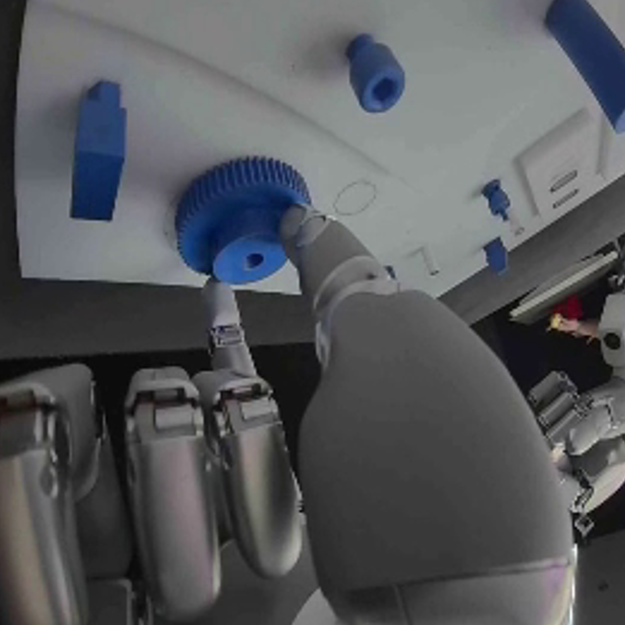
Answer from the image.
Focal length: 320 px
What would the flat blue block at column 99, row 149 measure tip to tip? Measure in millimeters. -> Around 31 mm
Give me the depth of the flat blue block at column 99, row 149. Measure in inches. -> Around 2.4 in
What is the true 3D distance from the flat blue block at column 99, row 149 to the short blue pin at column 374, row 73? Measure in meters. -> Around 0.066 m
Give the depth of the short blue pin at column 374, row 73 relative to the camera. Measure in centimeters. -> Around 6.6 cm
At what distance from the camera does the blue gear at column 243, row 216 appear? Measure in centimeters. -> Around 11.7 cm
